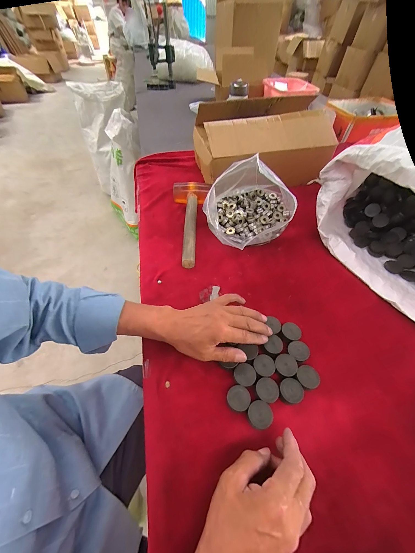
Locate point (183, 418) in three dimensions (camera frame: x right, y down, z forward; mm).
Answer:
(-34, 202, 312)

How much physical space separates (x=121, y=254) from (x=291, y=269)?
1281mm

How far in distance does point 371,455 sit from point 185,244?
17.56 inches

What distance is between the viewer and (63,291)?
0.339 meters

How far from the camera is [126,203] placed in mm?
1427

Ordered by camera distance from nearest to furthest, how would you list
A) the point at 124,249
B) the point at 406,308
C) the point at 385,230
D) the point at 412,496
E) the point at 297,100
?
the point at 412,496 < the point at 406,308 < the point at 385,230 < the point at 297,100 < the point at 124,249

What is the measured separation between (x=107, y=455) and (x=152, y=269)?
1.160ft

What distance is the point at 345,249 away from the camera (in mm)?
487

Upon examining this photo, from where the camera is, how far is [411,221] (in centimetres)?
50.0

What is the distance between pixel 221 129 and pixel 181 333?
1.836 feet

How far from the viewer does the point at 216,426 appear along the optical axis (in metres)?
0.306

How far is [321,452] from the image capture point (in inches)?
11.22

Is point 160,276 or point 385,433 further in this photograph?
point 160,276

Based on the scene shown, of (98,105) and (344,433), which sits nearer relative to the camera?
(344,433)

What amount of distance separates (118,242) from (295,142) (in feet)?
4.196

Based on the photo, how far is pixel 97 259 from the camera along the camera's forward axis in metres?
1.455

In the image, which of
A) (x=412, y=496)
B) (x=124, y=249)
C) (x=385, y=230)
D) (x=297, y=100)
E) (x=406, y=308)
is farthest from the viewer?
(x=124, y=249)

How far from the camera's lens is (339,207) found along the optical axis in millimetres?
572

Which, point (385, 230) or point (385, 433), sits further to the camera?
point (385, 230)

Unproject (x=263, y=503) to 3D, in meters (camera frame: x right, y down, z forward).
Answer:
(0.053, 0.213, 0.204)

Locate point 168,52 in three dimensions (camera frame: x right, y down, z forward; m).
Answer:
(-0.250, -1.439, 1.405)

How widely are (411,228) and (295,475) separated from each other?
56.4cm

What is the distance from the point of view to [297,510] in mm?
212
